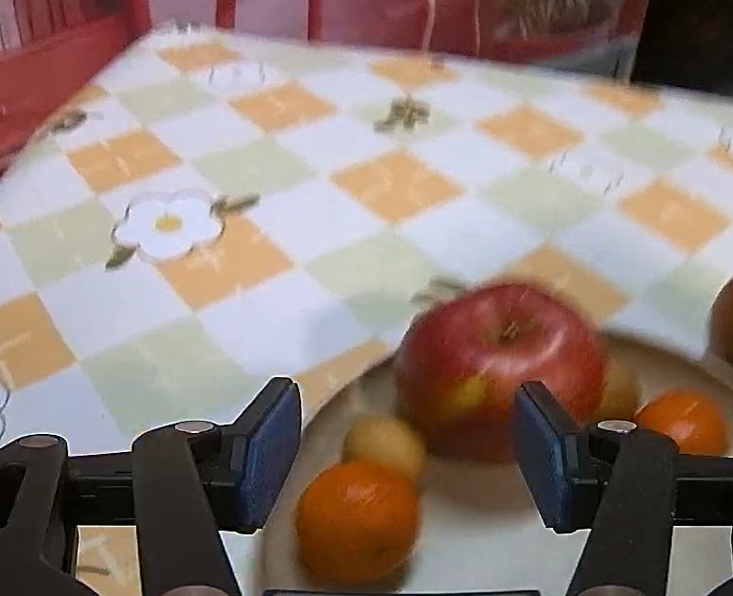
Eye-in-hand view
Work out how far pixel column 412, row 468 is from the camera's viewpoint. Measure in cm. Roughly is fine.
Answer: Roughly 22 cm.
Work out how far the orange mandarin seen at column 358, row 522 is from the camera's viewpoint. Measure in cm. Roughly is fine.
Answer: Roughly 20 cm.
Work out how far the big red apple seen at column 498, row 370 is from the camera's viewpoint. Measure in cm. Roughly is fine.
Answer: Roughly 21 cm.
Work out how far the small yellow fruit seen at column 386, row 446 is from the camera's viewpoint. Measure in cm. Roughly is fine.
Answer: Roughly 23 cm.
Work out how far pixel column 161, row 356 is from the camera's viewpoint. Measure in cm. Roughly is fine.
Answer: Roughly 29 cm.
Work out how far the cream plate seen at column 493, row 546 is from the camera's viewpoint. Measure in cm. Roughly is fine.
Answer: Roughly 23 cm.
